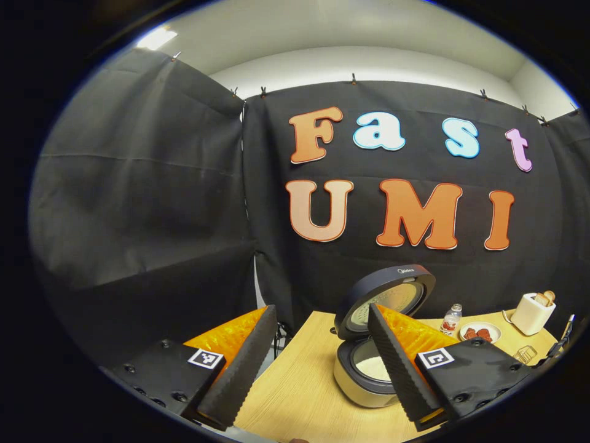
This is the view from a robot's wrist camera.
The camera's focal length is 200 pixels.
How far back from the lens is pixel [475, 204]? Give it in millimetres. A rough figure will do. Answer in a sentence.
Relative to the camera, pixel [475, 204] sits at a depth of 572 mm.

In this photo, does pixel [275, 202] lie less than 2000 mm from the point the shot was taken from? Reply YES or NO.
YES

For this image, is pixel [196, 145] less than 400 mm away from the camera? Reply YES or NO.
NO

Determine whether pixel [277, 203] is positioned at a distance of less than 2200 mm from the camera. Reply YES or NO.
YES

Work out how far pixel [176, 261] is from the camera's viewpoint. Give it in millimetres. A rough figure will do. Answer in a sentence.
From the viewpoint of this photo, pixel [176, 261] is 595 mm away.

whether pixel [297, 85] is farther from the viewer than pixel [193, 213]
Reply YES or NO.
YES

